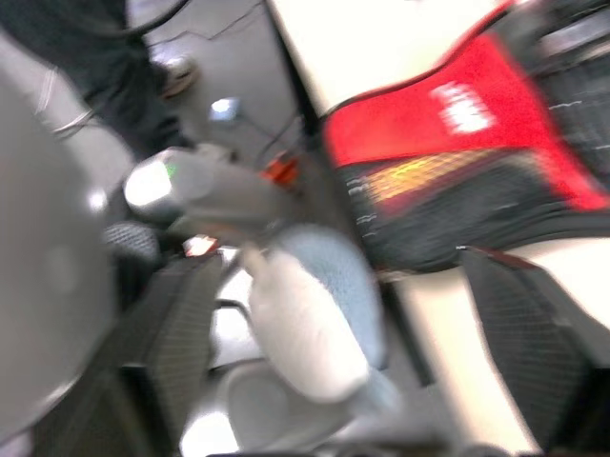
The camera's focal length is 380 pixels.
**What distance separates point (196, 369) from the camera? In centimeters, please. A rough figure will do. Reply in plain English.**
I'd estimate 8 cm.

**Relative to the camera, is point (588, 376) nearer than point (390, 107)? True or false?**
True.

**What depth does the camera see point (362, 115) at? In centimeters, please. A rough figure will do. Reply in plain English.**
25 cm or so.

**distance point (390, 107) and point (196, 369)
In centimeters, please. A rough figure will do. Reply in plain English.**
Around 22 cm, point to point.

